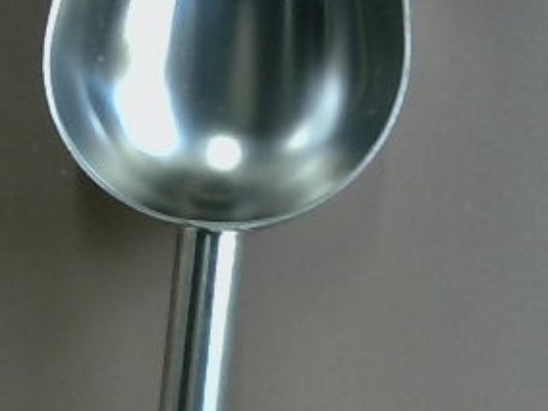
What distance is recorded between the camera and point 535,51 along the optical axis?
259 millimetres

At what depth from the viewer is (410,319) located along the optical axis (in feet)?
0.858

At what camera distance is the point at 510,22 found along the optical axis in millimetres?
259

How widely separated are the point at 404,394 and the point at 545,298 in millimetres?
49

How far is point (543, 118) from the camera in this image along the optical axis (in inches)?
10.19

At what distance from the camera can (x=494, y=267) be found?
0.260 meters

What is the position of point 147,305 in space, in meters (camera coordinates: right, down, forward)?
(-0.038, 0.030, 0.266)

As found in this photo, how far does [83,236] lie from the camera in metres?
0.268

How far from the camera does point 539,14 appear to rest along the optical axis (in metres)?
0.258

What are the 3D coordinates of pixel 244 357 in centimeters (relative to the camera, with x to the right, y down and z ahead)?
(-0.9, 4.6, 26.4)

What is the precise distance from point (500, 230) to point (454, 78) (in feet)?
0.150

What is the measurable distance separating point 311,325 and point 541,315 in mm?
66

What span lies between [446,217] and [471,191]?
0.033 ft

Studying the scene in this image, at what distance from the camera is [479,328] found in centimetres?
26.1

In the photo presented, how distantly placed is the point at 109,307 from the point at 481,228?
11.3cm

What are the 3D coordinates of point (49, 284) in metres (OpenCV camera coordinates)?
(-0.068, 0.024, 0.268)

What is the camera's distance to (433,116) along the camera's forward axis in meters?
0.261

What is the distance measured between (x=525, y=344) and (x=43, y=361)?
144mm
